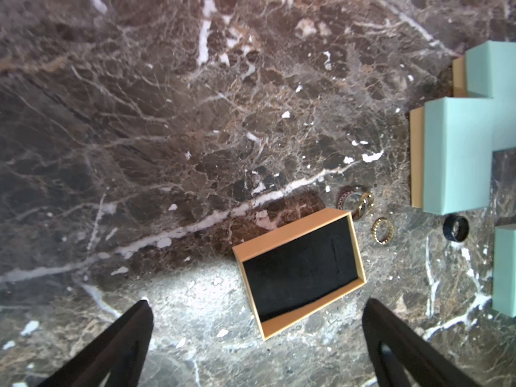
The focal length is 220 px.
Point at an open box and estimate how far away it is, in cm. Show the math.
Pixel: (300, 268)
Opposite edges: (247, 294), (358, 247)
Size in pixels = √((358 - 247)² + (294 - 247)²) = 121 px
True size ≈ 7.8 cm
Distance from the camera = focal length · true size / size in pixels = 220 · 7.8 / 121 = 14.2 cm
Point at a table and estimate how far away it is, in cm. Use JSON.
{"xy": [119, 133], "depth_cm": 12.4}
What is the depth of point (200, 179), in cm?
13.8
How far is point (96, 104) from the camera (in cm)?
12.1
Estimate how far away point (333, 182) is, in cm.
16.5
